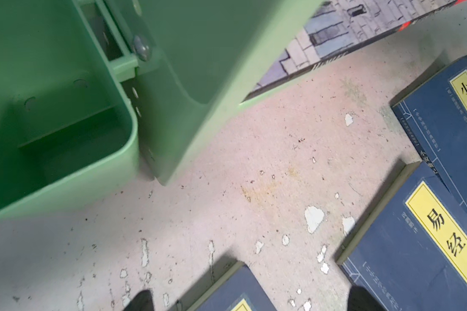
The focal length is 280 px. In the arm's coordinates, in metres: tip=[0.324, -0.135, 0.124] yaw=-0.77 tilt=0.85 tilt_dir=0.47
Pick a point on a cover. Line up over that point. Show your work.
Cover: pixel (454, 128)
Where the gripper would land: (188, 269)
Gap right in the image ≈ 0.282 m
Gap up in the image ≈ 0.127 m
Image right, in the arm's axes = (cos(yaw), sin(yaw)) = (cos(-0.77), sin(-0.77)) = (0.718, -0.696)
Image up, in the arm's axes = (-sin(yaw), cos(yaw)) = (0.696, 0.718)
Move = gap right × image right + gap up × image up = 0.282 × (0.718, -0.696) + 0.127 × (0.696, 0.718) = (0.291, -0.105) m
Goal = tip + move = (0.324, -0.135) + (0.291, -0.105) = (0.615, -0.240) m
Distance to move = √(0.291² + (-0.105)²) = 0.309 m
Lined up already (within 0.02 m)? 0.309 ≥ 0.02, so no
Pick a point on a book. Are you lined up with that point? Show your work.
Book: pixel (420, 255)
Where the gripper would land: (188, 269)
Gap right in the image ≈ 0.202 m
Gap up in the image ≈ 0.005 m
Image right, in the arm's axes = (cos(yaw), sin(yaw)) = (cos(-0.77), sin(-0.77)) = (0.718, -0.696)
Image up, in the arm's axes = (-sin(yaw), cos(yaw)) = (0.696, 0.718)
Move = gap right × image right + gap up × image up = 0.202 × (0.718, -0.696) + 0.005 × (0.696, 0.718) = (0.149, -0.137) m
Goal = tip + move = (0.324, -0.135) + (0.149, -0.137) = (0.473, -0.272) m
Distance to move = √(0.149² + (-0.137)²) = 0.202 m
Lined up (within 0.02 m)? 0.202 ≥ 0.02, so no
